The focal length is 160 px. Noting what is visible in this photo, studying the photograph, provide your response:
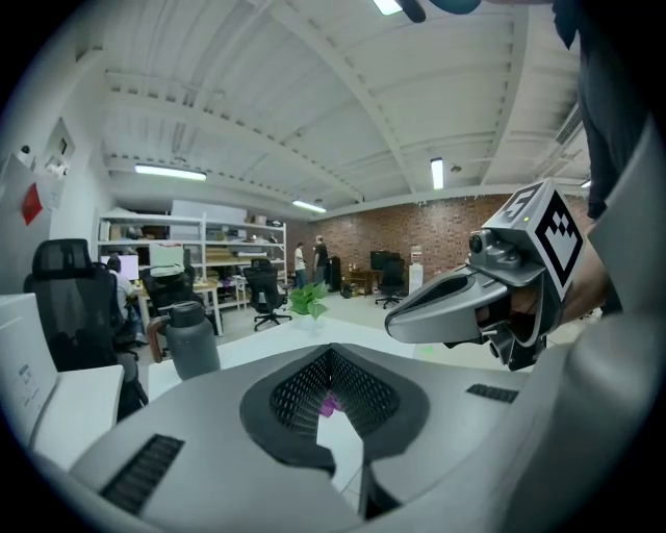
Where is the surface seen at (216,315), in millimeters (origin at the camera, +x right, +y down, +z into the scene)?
(-1562, 731, 1840)

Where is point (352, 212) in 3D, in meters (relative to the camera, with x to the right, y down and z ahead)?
(0.698, -1.600, 4.844)

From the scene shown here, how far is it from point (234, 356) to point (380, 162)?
138.85 inches

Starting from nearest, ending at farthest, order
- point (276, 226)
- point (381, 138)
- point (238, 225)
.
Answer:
point (381, 138) < point (238, 225) < point (276, 226)

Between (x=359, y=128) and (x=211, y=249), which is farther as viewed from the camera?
(x=211, y=249)

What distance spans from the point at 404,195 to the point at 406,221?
741mm

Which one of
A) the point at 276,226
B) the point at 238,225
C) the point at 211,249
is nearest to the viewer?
the point at 211,249

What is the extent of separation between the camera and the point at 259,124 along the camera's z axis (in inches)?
64.39

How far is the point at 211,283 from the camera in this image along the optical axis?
1936 mm

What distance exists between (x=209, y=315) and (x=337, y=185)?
366.4 cm

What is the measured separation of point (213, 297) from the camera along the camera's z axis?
1.819 m

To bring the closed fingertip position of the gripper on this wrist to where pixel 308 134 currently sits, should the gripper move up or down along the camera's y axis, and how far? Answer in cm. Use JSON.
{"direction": "up", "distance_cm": 199.5}

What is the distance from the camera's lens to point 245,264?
312.4 cm

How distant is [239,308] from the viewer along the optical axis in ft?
9.785

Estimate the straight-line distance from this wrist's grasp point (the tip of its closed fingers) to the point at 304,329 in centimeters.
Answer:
64.0

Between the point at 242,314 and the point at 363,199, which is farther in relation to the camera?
the point at 363,199

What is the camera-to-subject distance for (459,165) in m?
2.355

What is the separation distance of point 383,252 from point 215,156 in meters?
4.165

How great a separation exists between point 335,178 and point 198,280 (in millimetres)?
3381

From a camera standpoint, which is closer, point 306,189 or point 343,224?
point 306,189

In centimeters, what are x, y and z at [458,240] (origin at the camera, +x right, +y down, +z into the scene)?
(310.6, -53.7, 318.6)

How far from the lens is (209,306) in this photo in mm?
2334

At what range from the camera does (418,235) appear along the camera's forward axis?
3.742m

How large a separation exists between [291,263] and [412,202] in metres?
4.255

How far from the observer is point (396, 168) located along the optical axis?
2880 millimetres

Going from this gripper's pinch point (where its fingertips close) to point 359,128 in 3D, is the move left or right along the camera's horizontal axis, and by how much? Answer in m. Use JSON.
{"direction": "right", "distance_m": 0.417}

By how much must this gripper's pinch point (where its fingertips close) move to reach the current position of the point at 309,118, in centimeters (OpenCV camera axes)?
(-28.3, -198.8, 153.8)
